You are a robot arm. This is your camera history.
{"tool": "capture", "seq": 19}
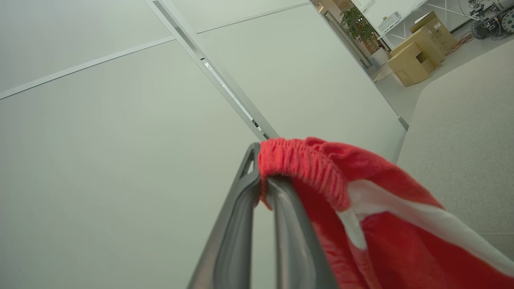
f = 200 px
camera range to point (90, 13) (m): 0.60
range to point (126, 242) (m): 0.46
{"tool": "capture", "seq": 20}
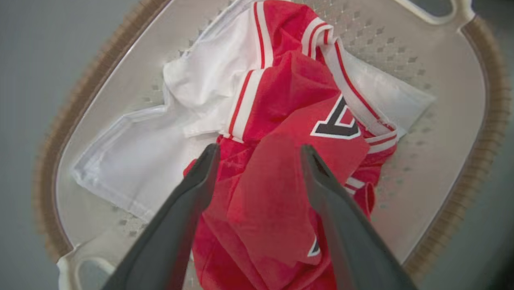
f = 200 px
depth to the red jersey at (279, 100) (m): 0.16
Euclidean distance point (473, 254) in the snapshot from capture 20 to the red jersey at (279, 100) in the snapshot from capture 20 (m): 0.26
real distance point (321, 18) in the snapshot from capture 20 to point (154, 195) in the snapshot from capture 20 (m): 0.24
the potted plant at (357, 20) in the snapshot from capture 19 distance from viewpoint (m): 3.97
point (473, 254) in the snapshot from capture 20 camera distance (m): 0.20
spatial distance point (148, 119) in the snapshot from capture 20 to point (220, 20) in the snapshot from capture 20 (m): 0.11
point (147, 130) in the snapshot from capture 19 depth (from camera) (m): 0.57
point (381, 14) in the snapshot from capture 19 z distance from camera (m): 3.00
